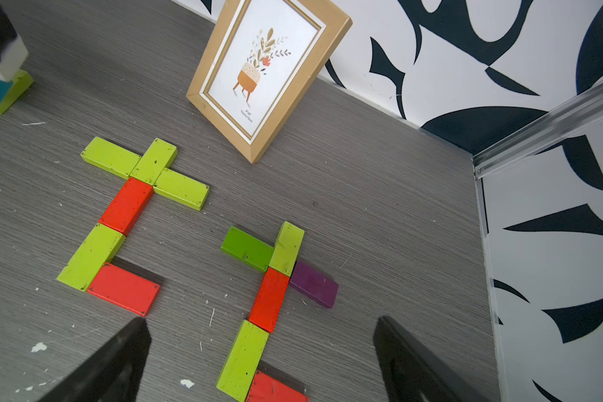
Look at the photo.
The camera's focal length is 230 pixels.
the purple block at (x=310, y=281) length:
2.3 inches
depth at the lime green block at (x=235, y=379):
8.9 inches
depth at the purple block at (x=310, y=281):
11.1 inches
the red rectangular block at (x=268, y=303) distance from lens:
10.2 inches
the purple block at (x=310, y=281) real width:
1.2 inches
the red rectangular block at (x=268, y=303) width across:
1.2 inches
